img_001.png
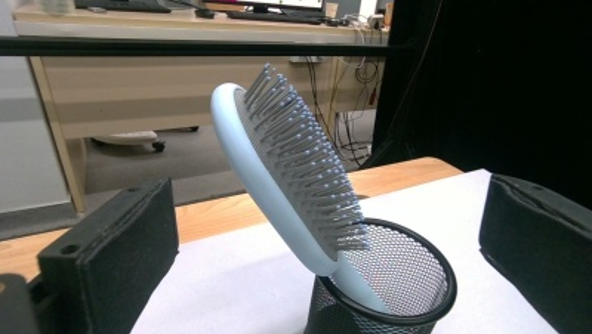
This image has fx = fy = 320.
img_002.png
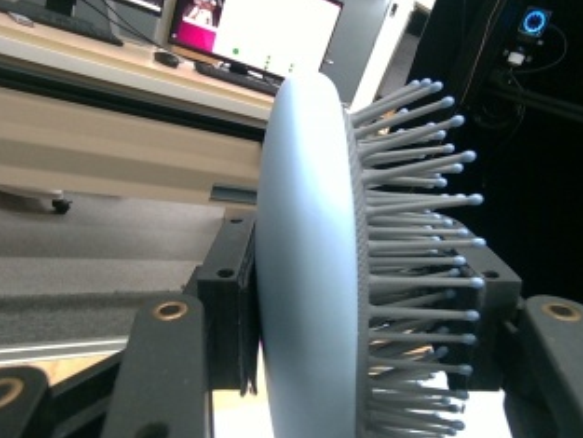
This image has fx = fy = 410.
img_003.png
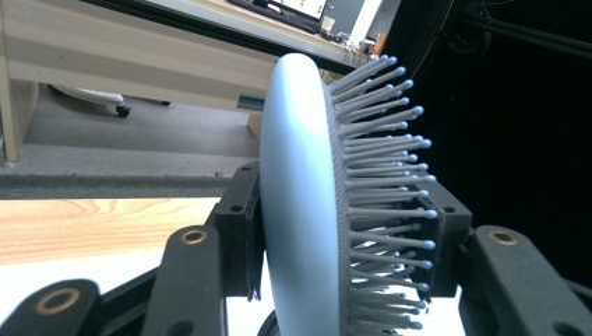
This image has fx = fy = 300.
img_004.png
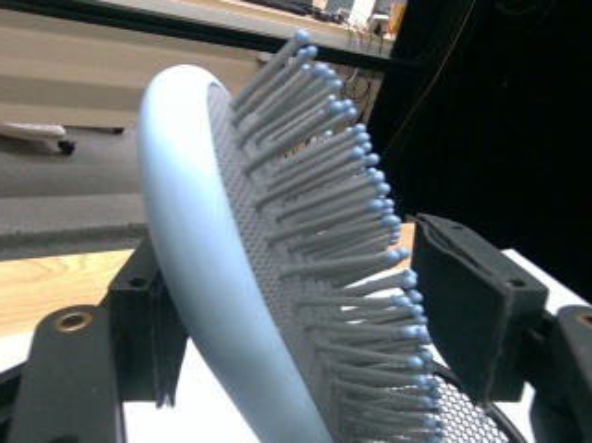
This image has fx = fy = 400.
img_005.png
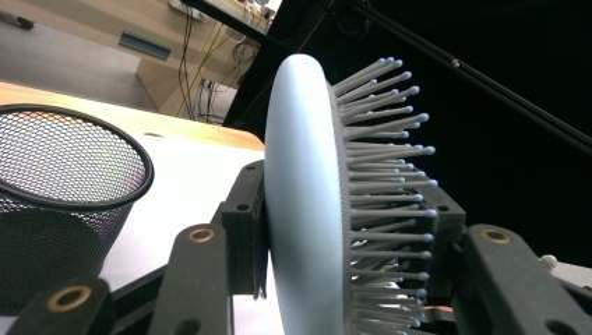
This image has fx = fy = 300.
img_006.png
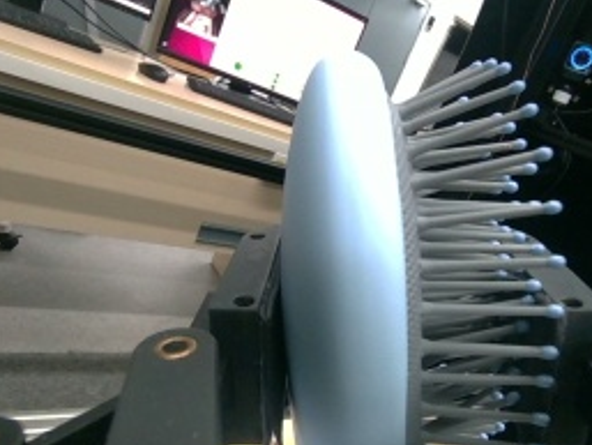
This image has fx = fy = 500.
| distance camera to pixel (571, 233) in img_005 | 91 centimeters |
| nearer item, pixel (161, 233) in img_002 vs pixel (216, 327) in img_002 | Pixel (216, 327) in img_002 |
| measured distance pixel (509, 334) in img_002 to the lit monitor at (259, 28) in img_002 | 167 centimeters |
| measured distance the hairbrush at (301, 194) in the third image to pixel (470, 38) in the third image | 143 centimeters |
